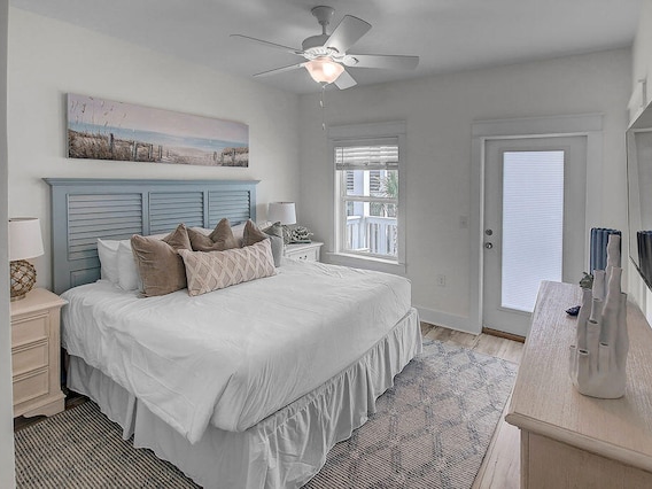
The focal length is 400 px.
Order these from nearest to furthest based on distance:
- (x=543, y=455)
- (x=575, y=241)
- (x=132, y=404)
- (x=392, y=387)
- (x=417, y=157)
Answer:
(x=543, y=455) < (x=132, y=404) < (x=392, y=387) < (x=575, y=241) < (x=417, y=157)

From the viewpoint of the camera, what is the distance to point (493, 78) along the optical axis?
3.67m

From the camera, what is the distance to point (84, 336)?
255 centimetres

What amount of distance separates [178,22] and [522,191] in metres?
3.15

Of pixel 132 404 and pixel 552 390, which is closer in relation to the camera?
pixel 552 390

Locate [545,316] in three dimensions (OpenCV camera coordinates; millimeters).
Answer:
(1079, 352, 1960)

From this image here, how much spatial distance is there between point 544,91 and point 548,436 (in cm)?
326

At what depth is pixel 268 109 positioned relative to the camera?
179 inches

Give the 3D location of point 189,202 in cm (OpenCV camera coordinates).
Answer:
(-126, -39, 375)

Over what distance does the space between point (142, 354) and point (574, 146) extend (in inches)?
141

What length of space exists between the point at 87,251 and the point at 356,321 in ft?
6.94

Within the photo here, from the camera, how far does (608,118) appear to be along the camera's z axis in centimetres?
315

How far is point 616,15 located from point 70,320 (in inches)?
160

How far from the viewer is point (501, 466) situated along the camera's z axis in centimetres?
213

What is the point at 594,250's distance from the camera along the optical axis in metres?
2.34

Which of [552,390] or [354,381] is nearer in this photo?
[552,390]

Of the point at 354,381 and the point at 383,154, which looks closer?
the point at 354,381

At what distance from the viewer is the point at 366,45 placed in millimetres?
3179

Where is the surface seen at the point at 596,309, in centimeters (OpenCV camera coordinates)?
(80, 19, 118)

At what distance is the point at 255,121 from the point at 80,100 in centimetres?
178

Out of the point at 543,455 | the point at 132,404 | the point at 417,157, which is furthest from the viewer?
the point at 417,157

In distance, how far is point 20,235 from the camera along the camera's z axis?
2.44 meters

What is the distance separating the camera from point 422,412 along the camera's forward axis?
2.62 m
